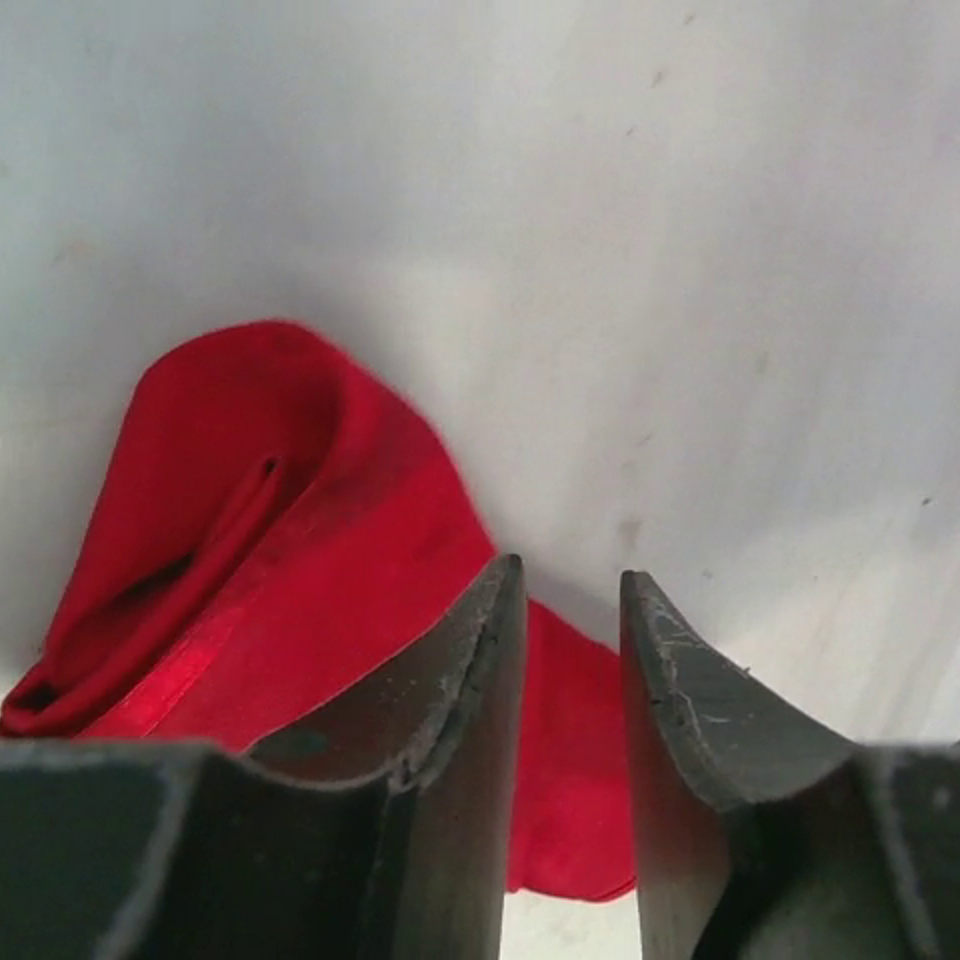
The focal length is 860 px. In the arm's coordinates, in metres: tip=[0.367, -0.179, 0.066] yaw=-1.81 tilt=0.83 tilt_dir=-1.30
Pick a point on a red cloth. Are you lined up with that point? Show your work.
Red cloth: at (285, 549)
Going straight down, the gripper lands at: (399, 483)
Gap right in the image ≈ -0.028 m
Gap up in the image ≈ -0.004 m
Image right, in the arm's axes = (cos(yaw), sin(yaw)) = (cos(-1.81), sin(-1.81)) = (-0.237, -0.972)
Image up, in the arm's axes = (-sin(yaw), cos(yaw)) = (0.972, -0.237)
Move = gap right * image right + gap up * image up = -0.028 * (-0.237, -0.972) + (-0.004) * (0.972, -0.237) = (0.003, 0.028) m
New position = tip + move = (0.367, -0.179) + (0.003, 0.028) = (0.370, -0.151) m
Distance to move = sqrt(0.003^2 + 0.028^2) = 0.028 m
Lined up (within 0.02 m)? 0.028 >= 0.02, so no
